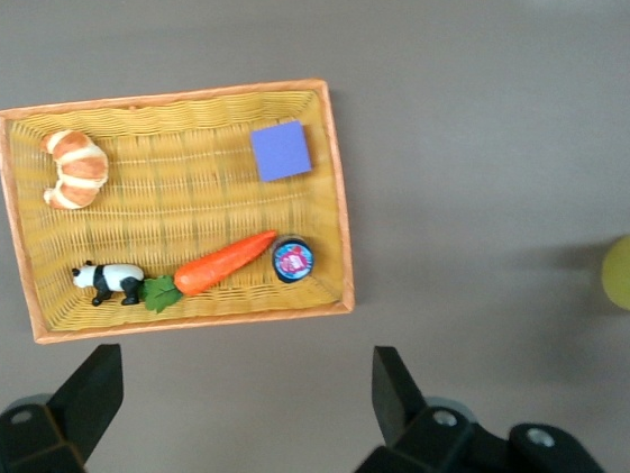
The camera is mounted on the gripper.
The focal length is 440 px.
Your fingertips get to the basket at column 184, row 194 if you move the hand 4.3in left, 1.7in up and 16.4in forward.
Your fingertips get to the croissant at column 82, row 163 if you move the hand 8.7in left, 3.3in up and 14.4in forward.
The carrot at column 207, row 271 is positioned to the gripper's left.
The axial distance from the jaws to the carrot at column 207, row 271 is 15.0in.
